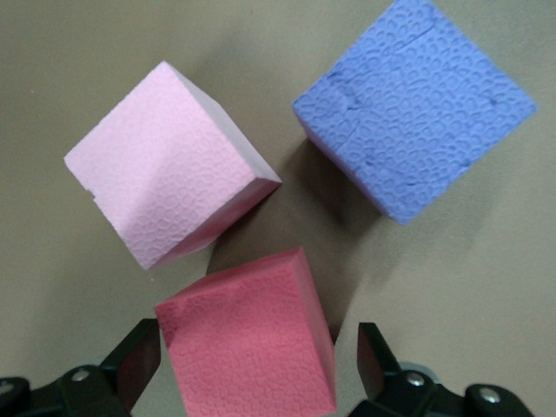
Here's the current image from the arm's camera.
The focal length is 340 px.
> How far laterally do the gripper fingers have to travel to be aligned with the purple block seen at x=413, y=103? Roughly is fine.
6 cm to the right.
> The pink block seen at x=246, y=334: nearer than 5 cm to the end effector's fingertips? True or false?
True.
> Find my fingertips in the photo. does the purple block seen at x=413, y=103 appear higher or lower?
Higher.
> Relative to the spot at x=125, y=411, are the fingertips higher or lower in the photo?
Higher.
